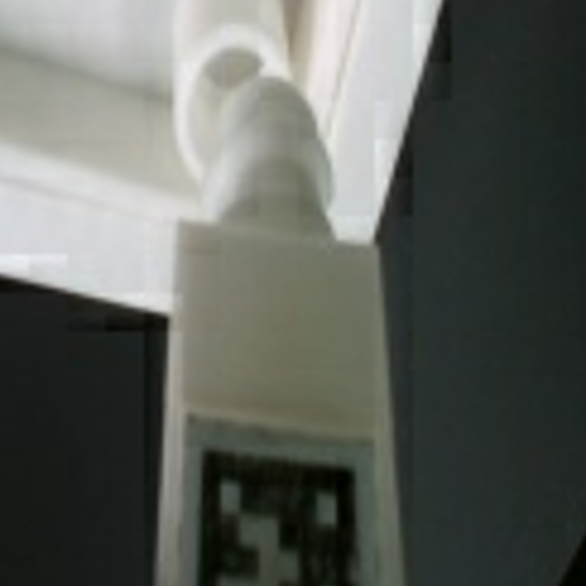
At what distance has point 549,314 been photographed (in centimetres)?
29.1

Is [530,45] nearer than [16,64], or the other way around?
[16,64]

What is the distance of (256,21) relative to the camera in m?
0.20

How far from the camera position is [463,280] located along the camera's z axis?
0.28 meters

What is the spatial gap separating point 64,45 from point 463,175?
0.13 m

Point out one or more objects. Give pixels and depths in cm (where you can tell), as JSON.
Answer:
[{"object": "held leg", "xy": [271, 477]}, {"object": "round socket", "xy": [242, 7], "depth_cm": 19.9}]

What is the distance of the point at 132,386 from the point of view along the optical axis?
0.28 metres

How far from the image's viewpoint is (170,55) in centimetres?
22.4

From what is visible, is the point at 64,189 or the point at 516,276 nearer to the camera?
the point at 64,189

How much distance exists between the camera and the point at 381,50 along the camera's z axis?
0.660 ft

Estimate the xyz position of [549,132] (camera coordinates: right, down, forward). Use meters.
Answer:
(0.084, -0.030, 0.258)

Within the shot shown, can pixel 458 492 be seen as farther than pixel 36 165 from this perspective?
Yes

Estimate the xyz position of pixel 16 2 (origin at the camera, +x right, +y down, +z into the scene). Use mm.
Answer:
(-79, -47, 211)

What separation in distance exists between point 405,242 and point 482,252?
28mm

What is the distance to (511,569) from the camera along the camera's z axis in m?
0.35

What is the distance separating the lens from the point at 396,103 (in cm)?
20.8

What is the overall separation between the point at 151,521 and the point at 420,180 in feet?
0.44

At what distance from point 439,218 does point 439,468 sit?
7.7cm
